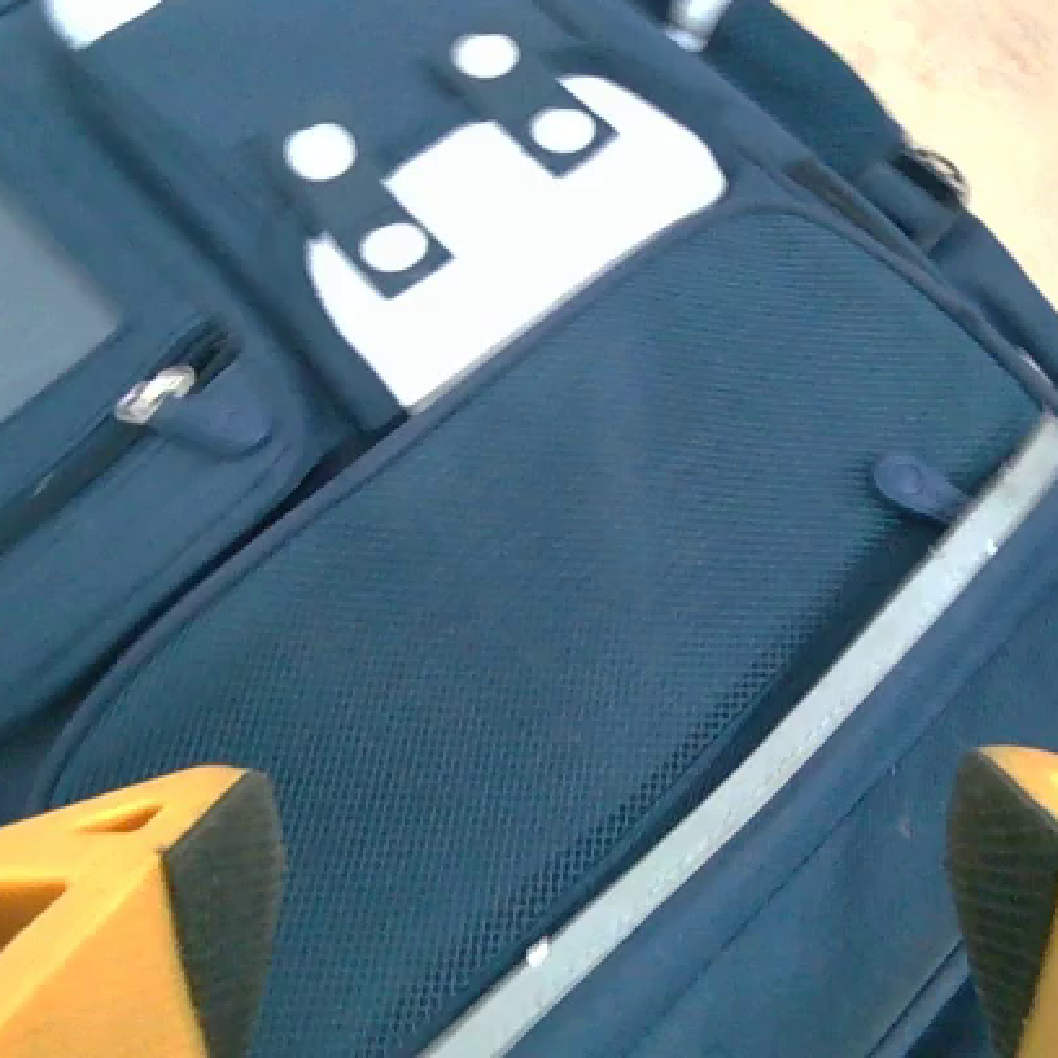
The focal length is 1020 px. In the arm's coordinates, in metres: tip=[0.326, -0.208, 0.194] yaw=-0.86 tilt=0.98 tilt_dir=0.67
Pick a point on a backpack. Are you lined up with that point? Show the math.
Backpack: at (553, 592)
Going straight down, the gripper lands at: (578, 916)
Gap right in the image: about -0.006 m
Gap up in the image: about 0.063 m
Image right, in the arm's axes = (cos(yaw), sin(yaw)) = (cos(-0.86), sin(-0.86)) = (0.652, -0.758)
Image up, in the arm's axes = (-sin(yaw), cos(yaw)) = (0.758, 0.652)
Move = gap right * image right + gap up * image up = -0.006 * (0.652, -0.758) + 0.063 * (0.758, 0.652) = (0.044, 0.046) m
Goal = tip + move = (0.326, -0.208) + (0.044, 0.046) = (0.370, -0.162) m
Distance to move = sqrt(0.044^2 + 0.046^2) = 0.064 m
Lined up (within 0.02 m)? 0.064 >= 0.02, so no
